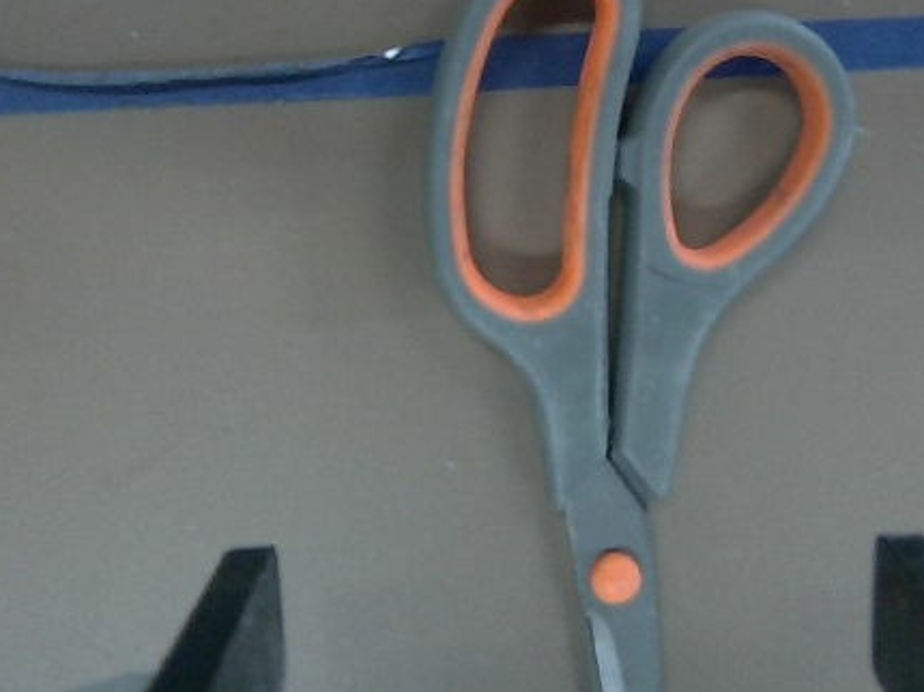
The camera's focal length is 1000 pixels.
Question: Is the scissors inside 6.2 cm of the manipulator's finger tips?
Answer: yes

